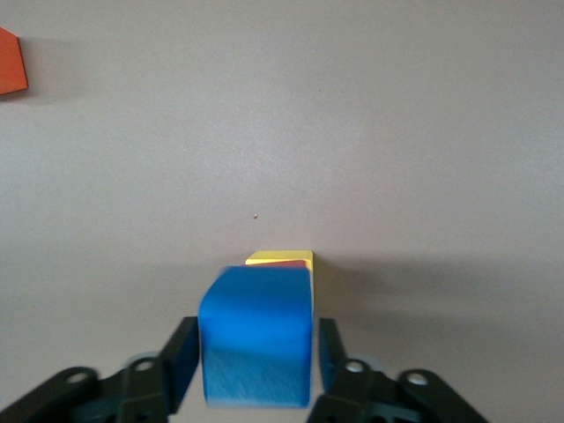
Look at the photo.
**Question:** In the tool frame, what's the up-or-down component of the offset to the blue cube located at (257, 335) from the tool axis (m)?
**Answer:** In the end effector frame, the vertical misalignment between the approach axis and the blue cube located at (257, 335) is 0.011 m up.

